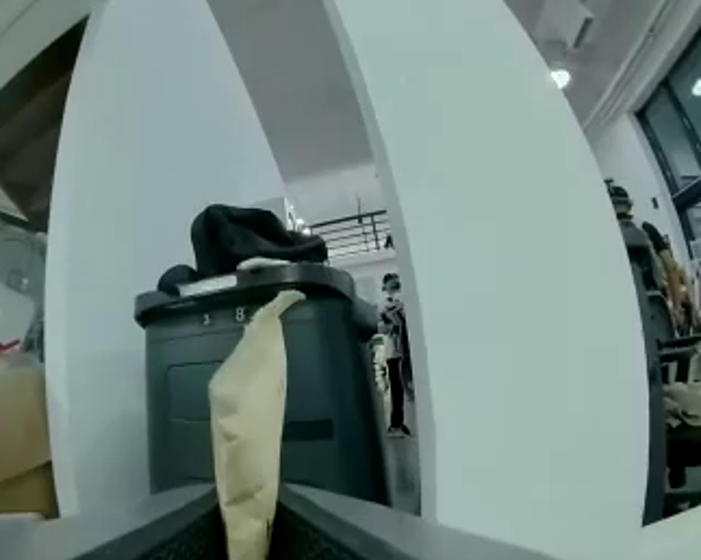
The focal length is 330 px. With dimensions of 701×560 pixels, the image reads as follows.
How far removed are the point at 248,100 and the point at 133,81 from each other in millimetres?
1874

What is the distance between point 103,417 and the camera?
2.067ft

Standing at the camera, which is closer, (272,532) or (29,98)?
(272,532)

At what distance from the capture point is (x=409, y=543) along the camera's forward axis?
6.7cm

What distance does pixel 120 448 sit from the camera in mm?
661

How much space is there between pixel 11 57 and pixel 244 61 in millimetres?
3601

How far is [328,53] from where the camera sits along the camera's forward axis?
4.129 m

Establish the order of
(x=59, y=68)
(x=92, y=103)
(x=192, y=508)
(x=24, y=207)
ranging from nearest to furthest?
1. (x=192, y=508)
2. (x=92, y=103)
3. (x=59, y=68)
4. (x=24, y=207)

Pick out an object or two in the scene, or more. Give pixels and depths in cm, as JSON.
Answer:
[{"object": "toothbrush", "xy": [250, 428], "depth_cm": 8.0}]

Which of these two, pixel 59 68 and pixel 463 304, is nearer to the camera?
pixel 463 304

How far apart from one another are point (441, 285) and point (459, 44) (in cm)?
27.6

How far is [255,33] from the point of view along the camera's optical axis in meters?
3.600

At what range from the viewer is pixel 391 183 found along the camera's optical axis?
12.67 inches

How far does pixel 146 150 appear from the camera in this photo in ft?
3.429

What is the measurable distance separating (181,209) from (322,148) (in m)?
5.002

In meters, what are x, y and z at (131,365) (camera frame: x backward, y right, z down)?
(-0.782, -0.625, 0.245)

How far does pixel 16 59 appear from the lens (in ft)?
2.865

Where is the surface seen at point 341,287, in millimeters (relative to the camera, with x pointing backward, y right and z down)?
(-675, -17, 15)
